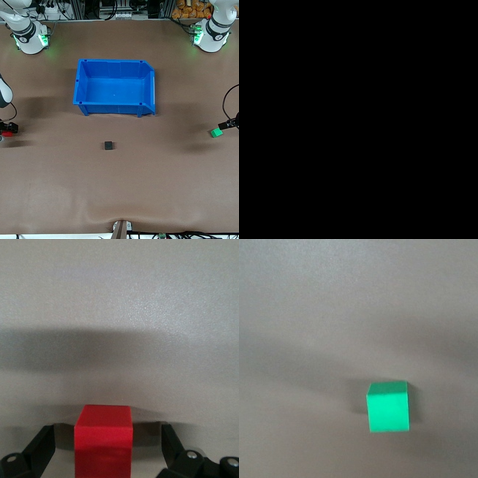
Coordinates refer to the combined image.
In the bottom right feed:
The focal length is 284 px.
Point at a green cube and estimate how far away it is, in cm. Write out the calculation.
Position in the image: (389, 406)
Edge pixels: (367, 407), (409, 406)
Apparent span = sqrt((409 - 367)^2 + (407 - 406)^2) = 42 px
Real span: about 3.3 cm
Distance = focal length * real span / apparent span = 284 * 3.3 / 42 = 22.3 cm
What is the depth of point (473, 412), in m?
0.269
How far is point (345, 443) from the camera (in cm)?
28.9
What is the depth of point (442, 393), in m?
0.264
